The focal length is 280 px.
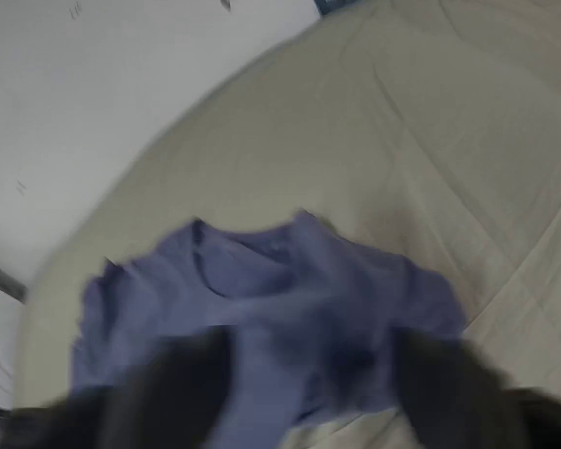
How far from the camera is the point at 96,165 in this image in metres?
0.805

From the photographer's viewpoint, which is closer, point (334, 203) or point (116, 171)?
point (334, 203)

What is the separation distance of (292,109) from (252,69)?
328mm

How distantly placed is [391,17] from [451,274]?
0.504m

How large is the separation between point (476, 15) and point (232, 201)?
47.9cm

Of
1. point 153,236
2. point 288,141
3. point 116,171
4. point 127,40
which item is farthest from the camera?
point 116,171

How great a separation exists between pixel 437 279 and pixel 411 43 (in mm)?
357

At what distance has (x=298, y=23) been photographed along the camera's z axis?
66.9cm

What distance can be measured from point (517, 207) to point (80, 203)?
118.5 centimetres

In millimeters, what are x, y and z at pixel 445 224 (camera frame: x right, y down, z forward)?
(129, 1, 191)

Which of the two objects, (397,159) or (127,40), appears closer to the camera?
(397,159)

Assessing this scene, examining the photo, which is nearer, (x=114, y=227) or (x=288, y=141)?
(x=288, y=141)

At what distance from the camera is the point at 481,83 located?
0.726 feet

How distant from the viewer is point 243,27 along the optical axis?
0.650 m

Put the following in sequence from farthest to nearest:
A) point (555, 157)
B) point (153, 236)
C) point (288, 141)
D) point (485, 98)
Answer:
point (153, 236)
point (288, 141)
point (485, 98)
point (555, 157)

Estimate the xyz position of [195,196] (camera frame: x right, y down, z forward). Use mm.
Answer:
(-136, -43, 430)

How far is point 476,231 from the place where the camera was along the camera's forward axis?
17.3 centimetres

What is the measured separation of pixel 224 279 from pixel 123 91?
74.6 cm

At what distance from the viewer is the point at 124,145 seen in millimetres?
792

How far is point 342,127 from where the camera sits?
31.3cm

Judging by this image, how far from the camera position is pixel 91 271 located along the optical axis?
1.881 feet

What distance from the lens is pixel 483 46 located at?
0.790ft

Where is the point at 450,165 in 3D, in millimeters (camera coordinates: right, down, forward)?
(149, -51, 209)
